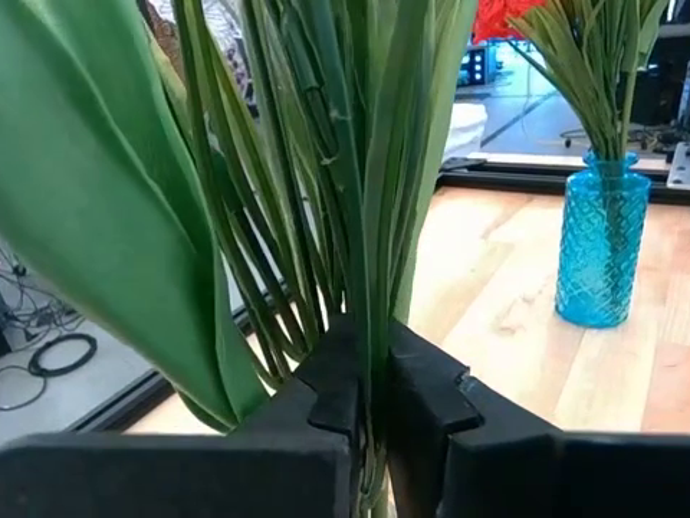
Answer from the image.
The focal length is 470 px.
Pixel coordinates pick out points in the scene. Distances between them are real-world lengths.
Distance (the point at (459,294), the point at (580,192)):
6 in
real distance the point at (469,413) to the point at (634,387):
13 in
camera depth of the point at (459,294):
18 in
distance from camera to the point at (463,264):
20 in
